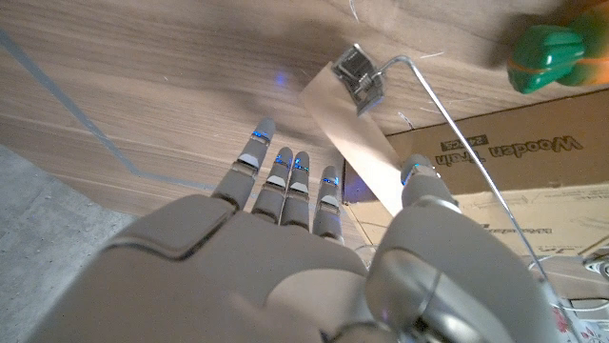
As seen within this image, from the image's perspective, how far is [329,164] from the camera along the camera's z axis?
0.850ft

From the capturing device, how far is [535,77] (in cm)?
11.6

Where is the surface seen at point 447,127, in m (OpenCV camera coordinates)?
(0.120, -0.041, 0.182)

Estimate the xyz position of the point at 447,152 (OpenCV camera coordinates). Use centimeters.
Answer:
(11.3, -1.9, 17.2)

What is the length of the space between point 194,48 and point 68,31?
0.105m

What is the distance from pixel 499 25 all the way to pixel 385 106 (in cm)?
7.7

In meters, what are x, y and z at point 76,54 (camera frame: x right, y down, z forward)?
(-0.204, -0.100, 0.186)

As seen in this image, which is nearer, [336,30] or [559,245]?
[336,30]

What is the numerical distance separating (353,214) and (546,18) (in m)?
0.172

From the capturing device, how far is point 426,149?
0.596ft

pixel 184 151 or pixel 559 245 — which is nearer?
pixel 559 245

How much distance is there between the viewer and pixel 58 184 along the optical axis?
44.7 centimetres

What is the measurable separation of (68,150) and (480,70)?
52.8 centimetres

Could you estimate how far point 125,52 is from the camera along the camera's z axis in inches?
6.97

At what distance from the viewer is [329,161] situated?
0.837ft

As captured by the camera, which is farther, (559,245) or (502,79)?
(559,245)

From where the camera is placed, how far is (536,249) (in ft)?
0.695

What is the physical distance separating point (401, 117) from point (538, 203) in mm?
111

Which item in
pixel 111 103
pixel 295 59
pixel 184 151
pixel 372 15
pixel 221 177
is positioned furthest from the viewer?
pixel 221 177

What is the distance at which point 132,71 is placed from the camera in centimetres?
19.2

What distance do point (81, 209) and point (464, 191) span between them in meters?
0.740

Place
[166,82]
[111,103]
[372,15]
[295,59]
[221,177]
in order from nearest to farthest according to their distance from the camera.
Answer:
[372,15], [295,59], [166,82], [111,103], [221,177]

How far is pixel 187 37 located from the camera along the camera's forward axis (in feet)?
0.522
